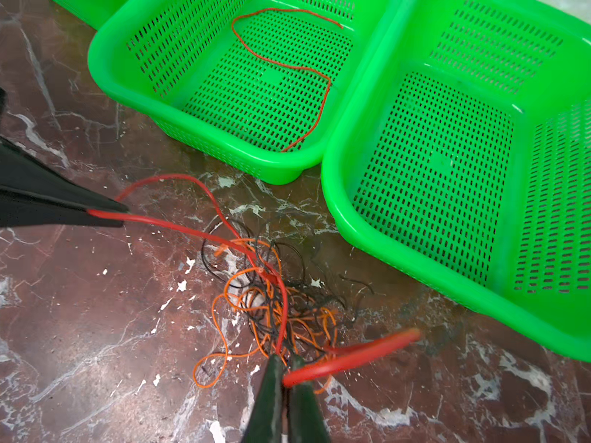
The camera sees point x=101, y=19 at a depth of 34 cm.
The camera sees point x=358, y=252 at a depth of 29 cm.
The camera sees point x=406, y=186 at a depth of 32 cm.
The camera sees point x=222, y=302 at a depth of 26 cm.
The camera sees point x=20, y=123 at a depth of 31 cm.
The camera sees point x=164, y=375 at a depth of 23 cm.
